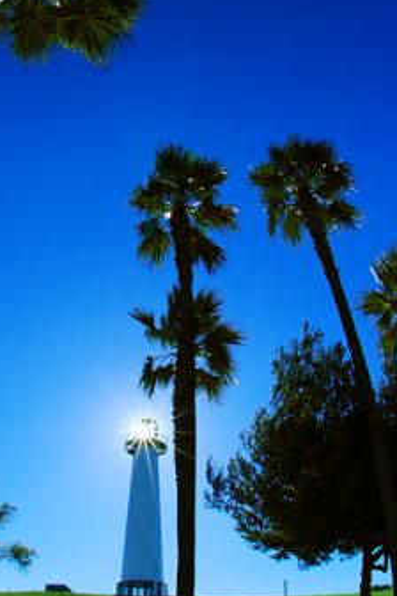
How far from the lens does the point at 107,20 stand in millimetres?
9400

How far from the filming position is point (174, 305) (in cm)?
1384

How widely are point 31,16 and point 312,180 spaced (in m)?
9.64

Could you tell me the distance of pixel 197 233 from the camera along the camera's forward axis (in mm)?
14474

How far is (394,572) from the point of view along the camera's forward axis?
1259cm

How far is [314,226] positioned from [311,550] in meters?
8.68

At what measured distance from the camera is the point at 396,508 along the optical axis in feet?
43.7

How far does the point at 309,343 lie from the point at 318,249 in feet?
10.4

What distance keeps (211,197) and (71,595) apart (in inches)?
1183

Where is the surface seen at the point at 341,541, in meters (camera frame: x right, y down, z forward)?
(3.81, 6.54, 16.73)

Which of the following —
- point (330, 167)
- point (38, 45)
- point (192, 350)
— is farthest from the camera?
point (330, 167)

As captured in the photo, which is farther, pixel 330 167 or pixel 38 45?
pixel 330 167

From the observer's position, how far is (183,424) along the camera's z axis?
455 inches

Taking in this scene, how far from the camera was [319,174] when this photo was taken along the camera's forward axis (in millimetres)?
17253

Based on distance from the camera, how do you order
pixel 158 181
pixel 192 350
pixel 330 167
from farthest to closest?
pixel 330 167 → pixel 158 181 → pixel 192 350

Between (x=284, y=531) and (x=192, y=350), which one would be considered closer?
(x=192, y=350)

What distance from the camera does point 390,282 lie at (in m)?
16.9

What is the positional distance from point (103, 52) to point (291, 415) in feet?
35.4

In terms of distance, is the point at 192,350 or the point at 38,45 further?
the point at 192,350

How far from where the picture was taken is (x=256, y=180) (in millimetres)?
17588

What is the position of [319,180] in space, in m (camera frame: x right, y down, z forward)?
(3.16, -3.06, 17.31)

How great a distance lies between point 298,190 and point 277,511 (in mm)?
8566

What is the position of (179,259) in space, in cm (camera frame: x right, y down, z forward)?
(-41, -77, 1331)
